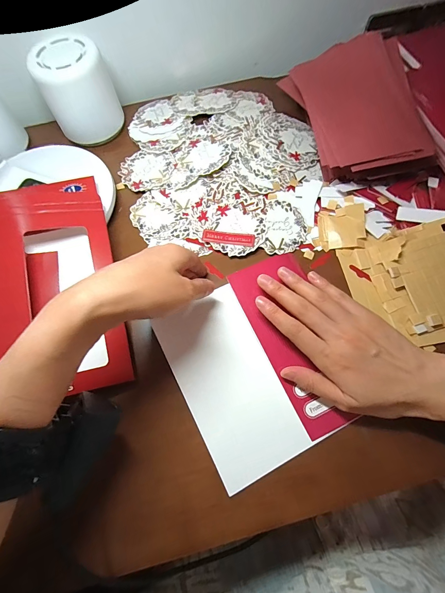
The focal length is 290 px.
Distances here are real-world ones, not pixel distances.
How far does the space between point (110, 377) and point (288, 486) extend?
18.2 centimetres

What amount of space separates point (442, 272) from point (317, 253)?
12.5cm

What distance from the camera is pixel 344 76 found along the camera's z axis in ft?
1.175

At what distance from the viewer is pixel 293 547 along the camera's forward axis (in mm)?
314

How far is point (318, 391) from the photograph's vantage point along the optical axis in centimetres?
25.4

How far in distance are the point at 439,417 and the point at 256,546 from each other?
239mm

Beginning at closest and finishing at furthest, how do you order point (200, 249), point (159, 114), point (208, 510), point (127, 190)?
point (208, 510) < point (200, 249) < point (127, 190) < point (159, 114)

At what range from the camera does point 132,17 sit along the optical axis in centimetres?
39.6

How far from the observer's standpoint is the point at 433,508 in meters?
0.360

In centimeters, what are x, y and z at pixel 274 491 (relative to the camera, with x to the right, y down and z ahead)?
(4.4, 16.6, 24.8)

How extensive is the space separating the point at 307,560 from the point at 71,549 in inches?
9.16

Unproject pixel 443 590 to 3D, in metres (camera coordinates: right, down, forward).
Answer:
(0.177, 0.236, 0.235)

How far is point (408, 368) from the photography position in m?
0.236

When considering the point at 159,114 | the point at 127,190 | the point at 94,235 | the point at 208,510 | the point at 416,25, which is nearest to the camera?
the point at 208,510

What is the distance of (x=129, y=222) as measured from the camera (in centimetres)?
35.6

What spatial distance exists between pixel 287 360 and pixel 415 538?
0.288 m

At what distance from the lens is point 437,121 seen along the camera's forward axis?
353 mm

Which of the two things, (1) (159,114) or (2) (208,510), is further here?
(1) (159,114)

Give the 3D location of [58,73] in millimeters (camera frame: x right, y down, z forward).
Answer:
(-184, -251, 329)

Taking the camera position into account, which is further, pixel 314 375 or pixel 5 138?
pixel 5 138

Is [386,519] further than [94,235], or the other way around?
[386,519]

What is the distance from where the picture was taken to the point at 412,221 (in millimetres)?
329

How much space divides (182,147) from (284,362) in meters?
0.301
